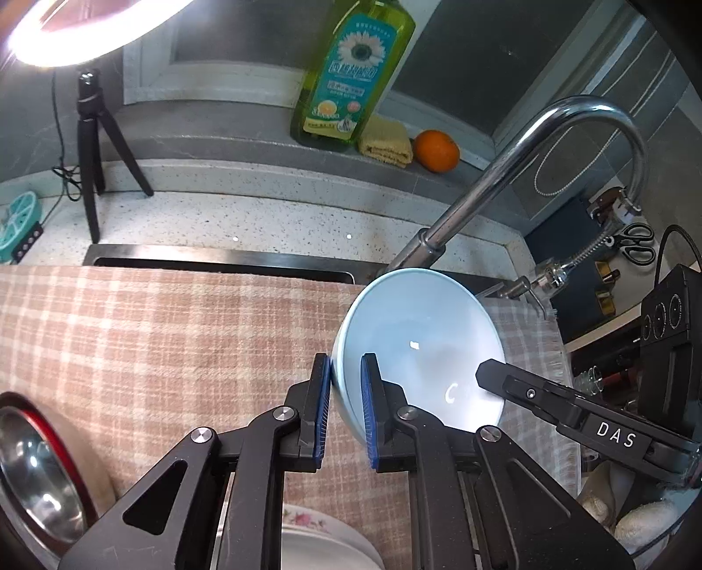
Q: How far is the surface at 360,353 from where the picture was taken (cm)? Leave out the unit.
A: 14.1
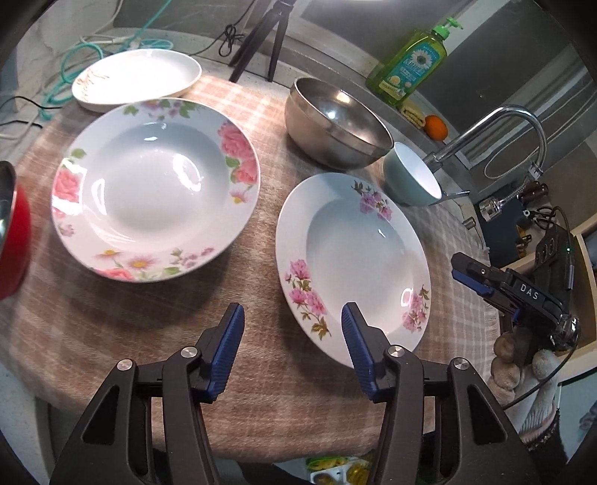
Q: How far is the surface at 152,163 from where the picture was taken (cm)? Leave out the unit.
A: 16.8
